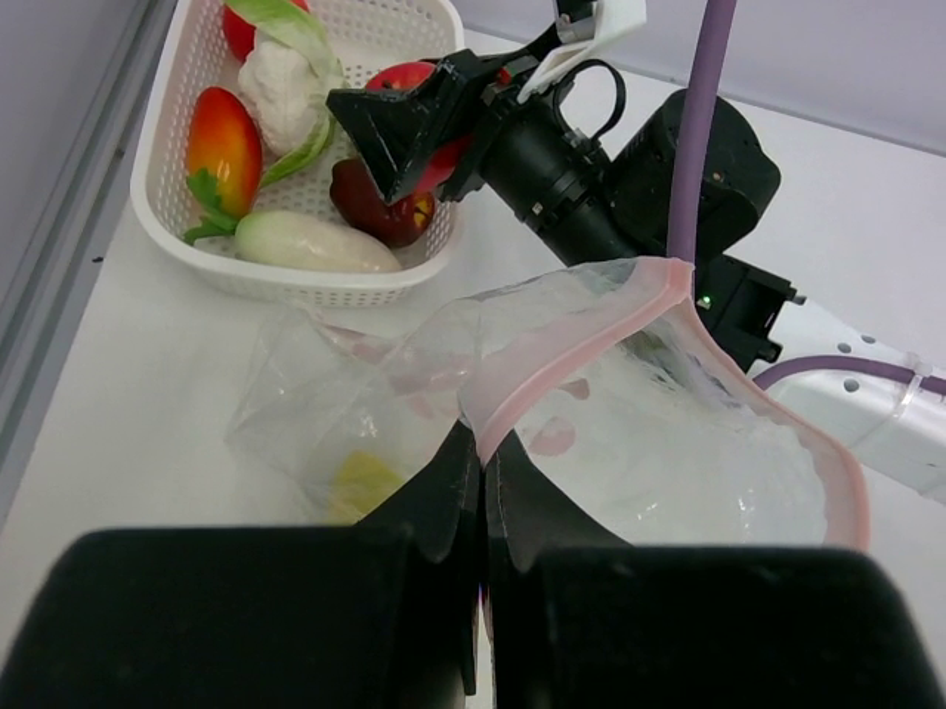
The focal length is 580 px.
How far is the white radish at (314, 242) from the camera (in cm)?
43.9
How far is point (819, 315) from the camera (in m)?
0.31
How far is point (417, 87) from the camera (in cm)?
29.7
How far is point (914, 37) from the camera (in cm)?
68.1
